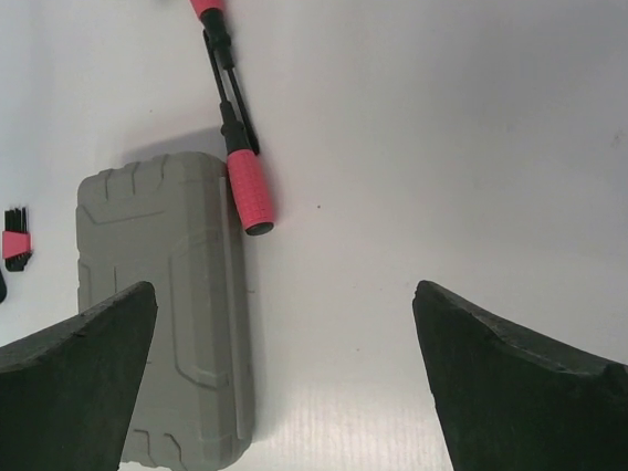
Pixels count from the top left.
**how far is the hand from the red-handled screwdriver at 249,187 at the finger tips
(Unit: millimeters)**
137 millimetres away.

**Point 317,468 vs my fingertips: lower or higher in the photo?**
Point 317,468 is lower in the photo.

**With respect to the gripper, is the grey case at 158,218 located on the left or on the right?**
Easy: left.

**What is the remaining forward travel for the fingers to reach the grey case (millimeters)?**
It's 103 millimetres.

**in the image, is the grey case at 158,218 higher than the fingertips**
Yes.

